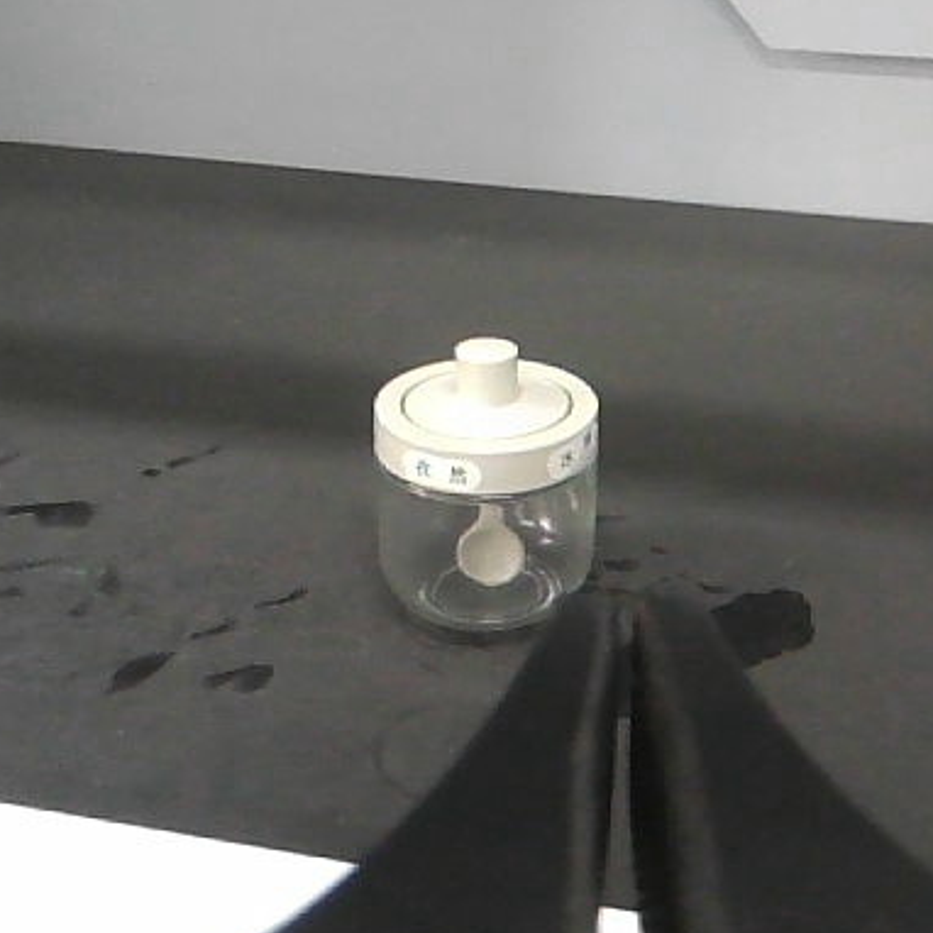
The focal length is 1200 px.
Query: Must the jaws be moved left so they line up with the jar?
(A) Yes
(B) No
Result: A
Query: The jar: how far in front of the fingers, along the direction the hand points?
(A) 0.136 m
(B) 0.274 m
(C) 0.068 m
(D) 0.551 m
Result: B
